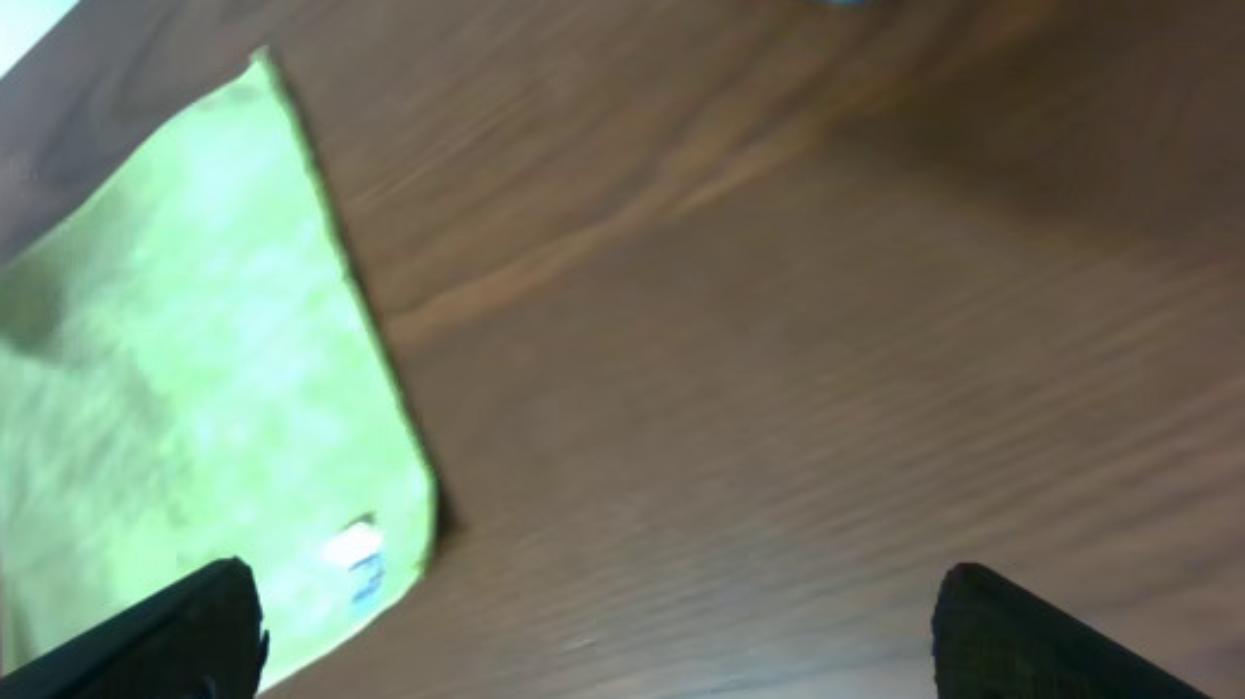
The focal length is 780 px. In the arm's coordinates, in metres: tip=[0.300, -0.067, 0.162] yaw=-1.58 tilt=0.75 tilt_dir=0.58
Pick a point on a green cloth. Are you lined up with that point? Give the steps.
Green cloth: at (170, 387)
Spot straight below the gripper: (840, 532)
Error right in the picture ≈ -0.336 m
Error up in the picture ≈ 0.061 m
Picture right, in the arm's axes = (cos(yaw), sin(yaw)) = (cos(-1.58), sin(-1.58)) = (-0.009, -1.000)
Picture up, in the arm's axes = (-sin(yaw), cos(yaw)) = (1.000, -0.009)
Move = error right × picture right + error up × picture up = -0.336 × (-0.009, -1.000) + 0.061 × (1.000, -0.009) = (0.064, 0.335) m
New position = tip + move = (0.300, -0.067) + (0.064, 0.335) = (0.364, 0.268) m
Length of the move = √(0.064² + 0.335²) = 0.341 m
Lined up (within 0.02 m)? 0.341 ≥ 0.02, so no
